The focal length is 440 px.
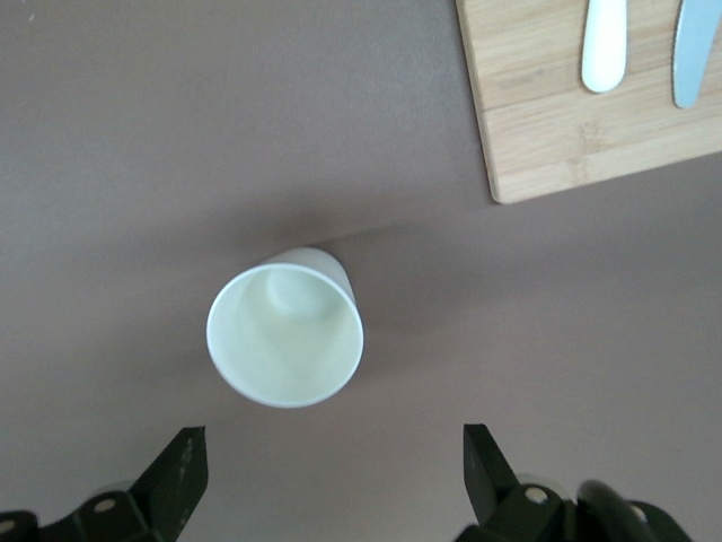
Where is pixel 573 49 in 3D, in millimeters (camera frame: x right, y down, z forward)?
(115, -122, 237)

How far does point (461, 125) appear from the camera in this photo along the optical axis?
0.862 ft

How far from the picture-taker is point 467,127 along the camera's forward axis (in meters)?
0.263

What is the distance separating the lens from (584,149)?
0.251 m

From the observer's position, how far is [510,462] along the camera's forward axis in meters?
0.326

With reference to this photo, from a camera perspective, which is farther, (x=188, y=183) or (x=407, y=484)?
(x=407, y=484)

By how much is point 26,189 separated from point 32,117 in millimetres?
44

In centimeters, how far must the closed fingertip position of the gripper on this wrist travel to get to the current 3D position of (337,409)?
15.6

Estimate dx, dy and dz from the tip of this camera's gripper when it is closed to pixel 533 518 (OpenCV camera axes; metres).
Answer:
(0.048, -0.006, -0.069)

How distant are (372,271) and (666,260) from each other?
0.193 m

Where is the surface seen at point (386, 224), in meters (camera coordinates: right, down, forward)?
(0.015, -0.031, 0.279)

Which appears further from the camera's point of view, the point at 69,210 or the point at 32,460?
the point at 32,460

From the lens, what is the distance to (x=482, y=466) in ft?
0.398

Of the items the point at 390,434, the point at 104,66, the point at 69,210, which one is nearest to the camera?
the point at 104,66

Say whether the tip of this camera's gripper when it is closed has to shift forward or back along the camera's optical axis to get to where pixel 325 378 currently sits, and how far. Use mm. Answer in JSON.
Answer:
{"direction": "forward", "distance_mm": 72}

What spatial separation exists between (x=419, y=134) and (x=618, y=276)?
162 millimetres

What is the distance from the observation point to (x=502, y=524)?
0.092 meters

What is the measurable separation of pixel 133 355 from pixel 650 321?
0.358 m

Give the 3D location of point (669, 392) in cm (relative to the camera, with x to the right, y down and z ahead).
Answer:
(21.9, 8.6, 31.0)

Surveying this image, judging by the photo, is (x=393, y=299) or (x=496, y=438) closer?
(x=393, y=299)

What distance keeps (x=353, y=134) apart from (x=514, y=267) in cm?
13.4

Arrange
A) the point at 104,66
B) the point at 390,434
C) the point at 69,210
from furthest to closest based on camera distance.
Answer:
the point at 390,434
the point at 69,210
the point at 104,66

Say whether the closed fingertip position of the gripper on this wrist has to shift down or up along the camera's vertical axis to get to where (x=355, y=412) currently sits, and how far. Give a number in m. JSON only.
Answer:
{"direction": "down", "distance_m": 0.041}

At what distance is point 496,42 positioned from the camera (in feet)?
0.778

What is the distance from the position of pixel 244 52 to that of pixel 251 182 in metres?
0.075

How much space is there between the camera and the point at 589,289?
290 mm

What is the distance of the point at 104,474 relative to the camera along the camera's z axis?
0.330 metres
